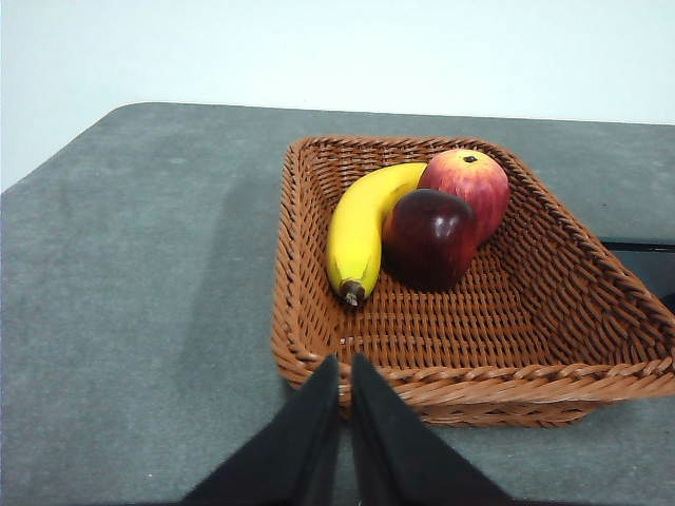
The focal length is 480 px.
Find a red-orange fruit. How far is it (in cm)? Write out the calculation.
Location: (469, 185)
Endpoints: (437, 154), (501, 218)
Size in the image = √((501 - 437)² + (218 - 154)²) = 91 px
Physical size ≈ 6.8 cm
Distance = focal length × physical size / size in the image = 480 × 6.8 / 91 = 35.9 cm
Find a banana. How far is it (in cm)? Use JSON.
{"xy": [361, 226], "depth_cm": 32.1}
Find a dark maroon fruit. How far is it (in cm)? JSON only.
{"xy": [429, 238], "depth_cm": 30.0}
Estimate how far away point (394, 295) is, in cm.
32.1
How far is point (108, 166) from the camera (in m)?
0.50
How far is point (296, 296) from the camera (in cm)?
23.1
